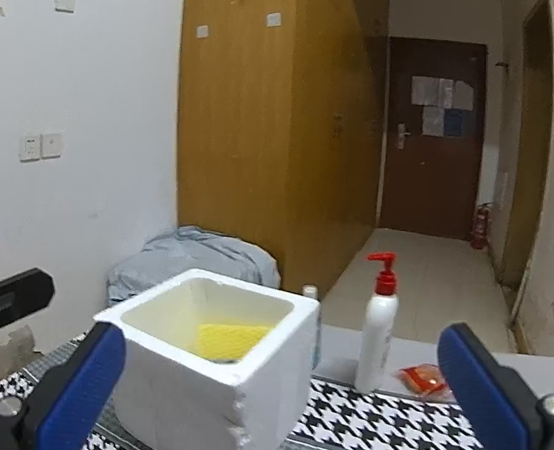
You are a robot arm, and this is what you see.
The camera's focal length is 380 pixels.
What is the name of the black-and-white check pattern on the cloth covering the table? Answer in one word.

Houndstooth

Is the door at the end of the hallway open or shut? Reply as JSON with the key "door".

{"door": "shut"}

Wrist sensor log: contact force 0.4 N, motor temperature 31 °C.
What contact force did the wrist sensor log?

The wrist sensor logged a contact force of 0.4 N.

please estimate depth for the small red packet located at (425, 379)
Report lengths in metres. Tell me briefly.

Close to 0.47 m.

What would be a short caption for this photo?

White foam box on a patterned table

